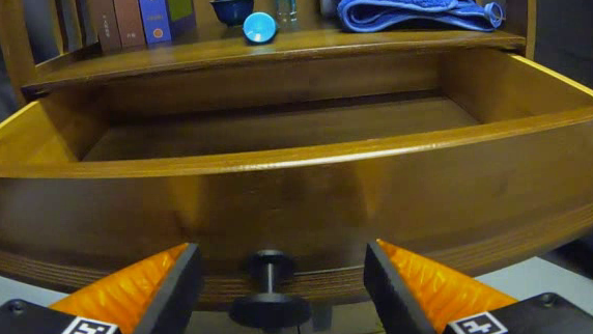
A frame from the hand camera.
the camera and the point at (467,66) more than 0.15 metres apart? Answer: Yes
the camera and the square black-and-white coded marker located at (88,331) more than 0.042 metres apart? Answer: Yes
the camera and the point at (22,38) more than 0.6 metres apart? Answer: No
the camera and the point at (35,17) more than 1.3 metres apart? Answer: No
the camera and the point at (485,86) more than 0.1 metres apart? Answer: Yes
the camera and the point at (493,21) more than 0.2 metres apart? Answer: Yes
